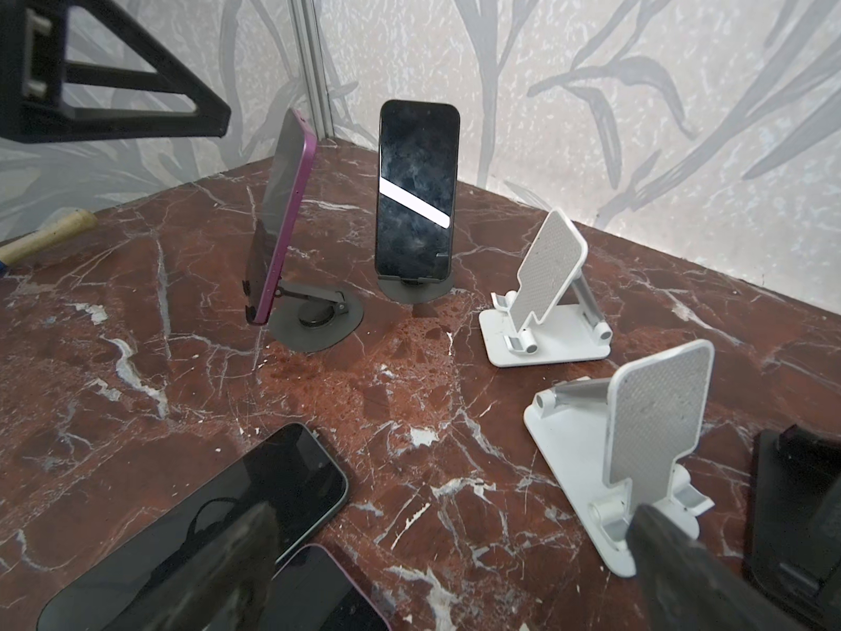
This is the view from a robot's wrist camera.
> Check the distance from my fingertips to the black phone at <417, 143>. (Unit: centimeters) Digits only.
29.8
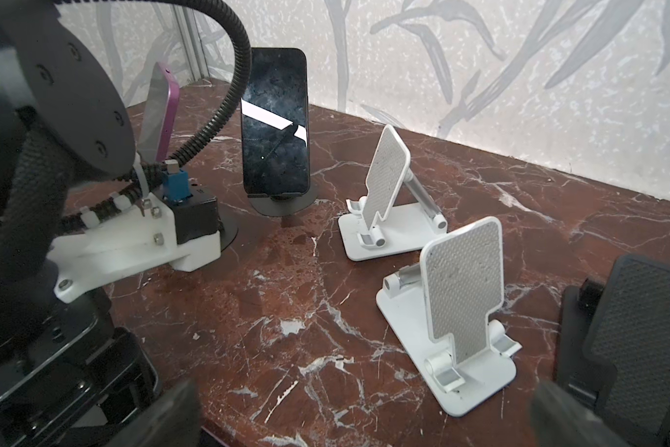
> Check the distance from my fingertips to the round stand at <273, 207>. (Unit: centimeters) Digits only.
32.8
